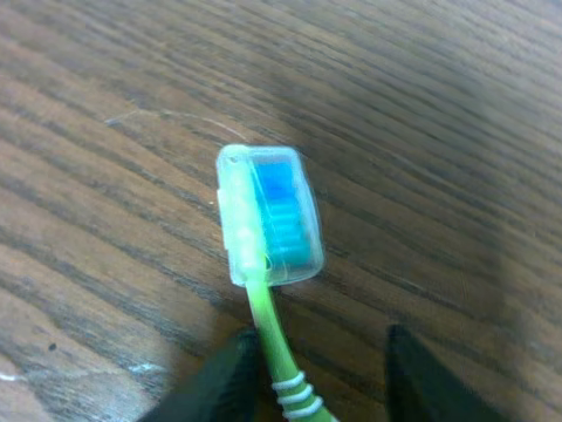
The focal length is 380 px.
Would point <528, 185> be more than 2.5 inches from the camera in this shot? Write 1 for yes and 0 for no.
1
Would point <141, 363> be more than 8 inches from the camera in this shot? Write 1 for yes and 0 for no.
0
Would point <139, 148> be more than 2 inches from the camera in this shot? Write 1 for yes and 0 for no.
1
Would point <214, 127> be more than 2 inches from the camera in this shot? Write 1 for yes and 0 for no.
1
Would point <381, 388> be more than 7 inches from the camera in this shot? Write 1 for yes and 0 for no.
0
Would point <232, 58> be more than 3 inches from the camera in this shot? Write 1 for yes and 0 for no.
1
What is the depth value of point <296, 138>? A rough figure will do.
approx. 5 inches
